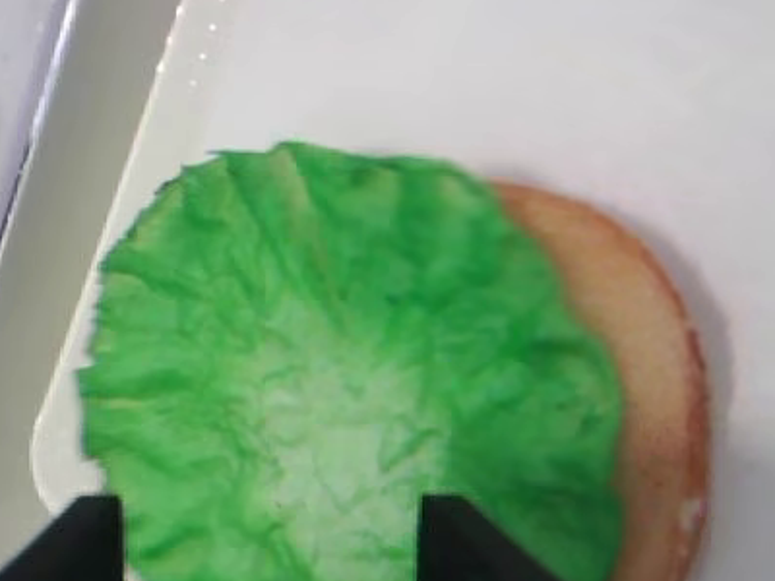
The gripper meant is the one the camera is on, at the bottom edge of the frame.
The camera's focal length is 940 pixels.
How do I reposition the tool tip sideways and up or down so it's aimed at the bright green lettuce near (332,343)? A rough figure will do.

13 millimeters to the right; 2 millimeters up

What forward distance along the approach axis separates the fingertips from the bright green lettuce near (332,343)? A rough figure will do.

74 millimeters

